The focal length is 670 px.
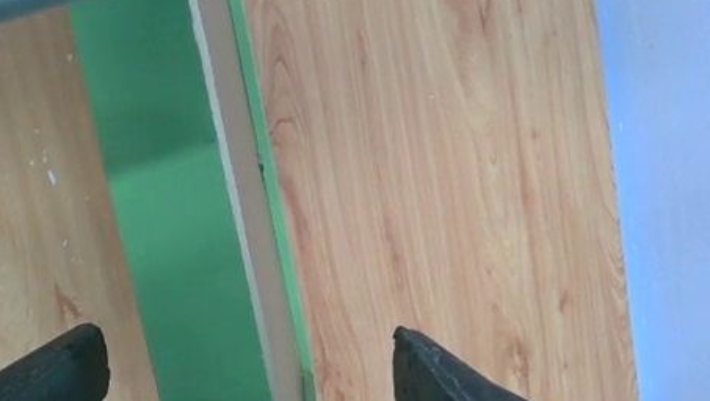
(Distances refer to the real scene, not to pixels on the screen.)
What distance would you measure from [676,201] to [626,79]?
116mm

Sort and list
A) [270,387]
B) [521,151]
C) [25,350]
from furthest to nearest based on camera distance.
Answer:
[521,151] > [25,350] > [270,387]

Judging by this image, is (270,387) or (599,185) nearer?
(270,387)

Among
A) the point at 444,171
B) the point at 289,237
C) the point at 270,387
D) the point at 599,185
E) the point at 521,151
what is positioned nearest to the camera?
the point at 270,387

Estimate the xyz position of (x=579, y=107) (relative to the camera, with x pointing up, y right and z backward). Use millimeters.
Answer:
(80, 195, -628)

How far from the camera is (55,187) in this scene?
1.217 feet

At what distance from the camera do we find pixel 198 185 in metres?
0.106

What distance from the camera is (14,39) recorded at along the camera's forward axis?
362mm

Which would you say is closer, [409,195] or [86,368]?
[86,368]

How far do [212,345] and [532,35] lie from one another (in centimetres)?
54.0

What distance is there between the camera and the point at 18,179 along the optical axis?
0.359 meters

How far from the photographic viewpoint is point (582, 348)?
2.051 ft

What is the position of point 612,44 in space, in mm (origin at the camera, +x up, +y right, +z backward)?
(137, 226, -643)

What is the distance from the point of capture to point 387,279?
504 mm

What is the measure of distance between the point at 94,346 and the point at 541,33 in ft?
1.788

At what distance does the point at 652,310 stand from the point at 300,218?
1.240 feet

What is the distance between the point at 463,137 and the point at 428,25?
0.293 feet

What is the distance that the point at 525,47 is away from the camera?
59.1cm

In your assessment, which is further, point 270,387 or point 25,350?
point 25,350

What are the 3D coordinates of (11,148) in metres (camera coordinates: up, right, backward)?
(0.030, -0.192, -0.359)

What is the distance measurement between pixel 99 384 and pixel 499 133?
1.577ft

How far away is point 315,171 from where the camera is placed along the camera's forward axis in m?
0.472

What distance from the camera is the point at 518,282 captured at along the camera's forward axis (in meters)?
0.580
